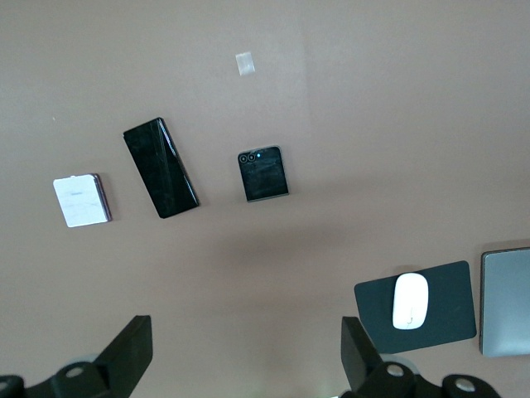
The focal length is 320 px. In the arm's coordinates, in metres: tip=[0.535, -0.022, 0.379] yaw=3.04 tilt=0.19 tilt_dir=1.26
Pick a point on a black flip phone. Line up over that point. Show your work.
Black flip phone: at (264, 174)
Where the gripper would land: (269, 178)
Offset right in the image ~ -0.009 m
Offset up in the image ~ 0.006 m
Image right, in the arm's axes = (cos(yaw), sin(yaw)) = (cos(3.04), sin(3.04)) = (-0.995, 0.101)
Image up, in the arm's axes = (-sin(yaw), cos(yaw)) = (-0.101, -0.995)
Move = offset right * image right + offset up * image up = -0.009 * (-0.995, 0.101) + 0.006 * (-0.101, -0.995) = (0.008, -0.007) m
Goal = tip + move = (0.535, -0.022) + (0.008, -0.007) = (0.543, -0.029) m
Length of the move = sqrt(0.008**2 + (-0.007)**2) = 0.011 m
Lined up before moving (within 0.02 m)? 0.011 < 0.02, so yes
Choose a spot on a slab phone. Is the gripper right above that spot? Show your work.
Slab phone: at (161, 167)
Where the gripper would land: (269, 178)
Offset right in the image ~ -0.180 m
Offset up in the image ~ 0.020 m
Image right, in the arm's axes = (cos(yaw), sin(yaw)) = (cos(3.04), sin(3.04)) = (-0.995, 0.101)
Image up, in the arm's axes = (-sin(yaw), cos(yaw)) = (-0.101, -0.995)
Move = offset right * image right + offset up * image up = -0.180 * (-0.995, 0.101) + 0.020 * (-0.101, -0.995) = (0.177, -0.038) m
Goal = tip + move = (0.535, -0.022) + (0.177, -0.038) = (0.712, -0.060) m
Length of the move = sqrt(0.177**2 + (-0.038)**2) = 0.181 m
Lined up (within 0.02 m)? 0.181 >= 0.02, so no
